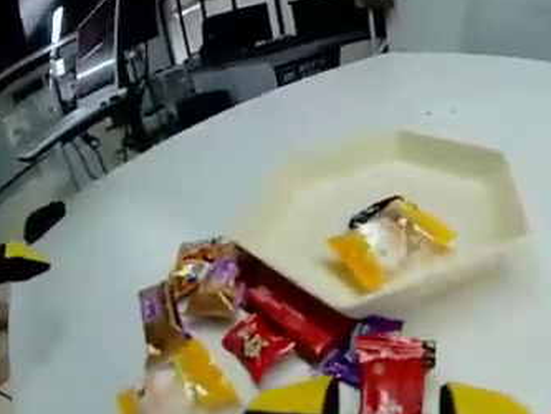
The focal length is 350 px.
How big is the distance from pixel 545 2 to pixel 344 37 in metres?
1.480

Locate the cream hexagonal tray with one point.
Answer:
[497,240]

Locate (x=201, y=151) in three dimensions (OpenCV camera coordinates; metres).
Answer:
(-0.127, -0.090, 0.563)

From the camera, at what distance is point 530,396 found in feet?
0.361

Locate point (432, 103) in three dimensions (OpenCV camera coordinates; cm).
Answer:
(24.0, -16.9, 49.2)

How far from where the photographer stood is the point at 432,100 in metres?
0.510

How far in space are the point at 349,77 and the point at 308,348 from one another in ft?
2.467

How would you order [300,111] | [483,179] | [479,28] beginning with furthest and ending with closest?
[479,28] → [300,111] → [483,179]

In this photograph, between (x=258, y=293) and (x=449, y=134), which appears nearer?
(x=258, y=293)

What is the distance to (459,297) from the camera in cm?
17.7

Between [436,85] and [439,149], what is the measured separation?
0.390 meters

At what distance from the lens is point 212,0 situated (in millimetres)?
4547

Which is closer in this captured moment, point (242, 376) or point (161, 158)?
point (242, 376)

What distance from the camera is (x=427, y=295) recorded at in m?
0.171

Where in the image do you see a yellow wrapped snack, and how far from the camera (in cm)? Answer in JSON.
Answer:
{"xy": [384, 240], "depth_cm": 20.5}

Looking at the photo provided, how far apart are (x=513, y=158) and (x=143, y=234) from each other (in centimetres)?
40.8

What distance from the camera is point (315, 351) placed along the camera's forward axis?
6.50 inches

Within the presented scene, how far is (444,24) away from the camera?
2.015m

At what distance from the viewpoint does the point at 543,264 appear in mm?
171
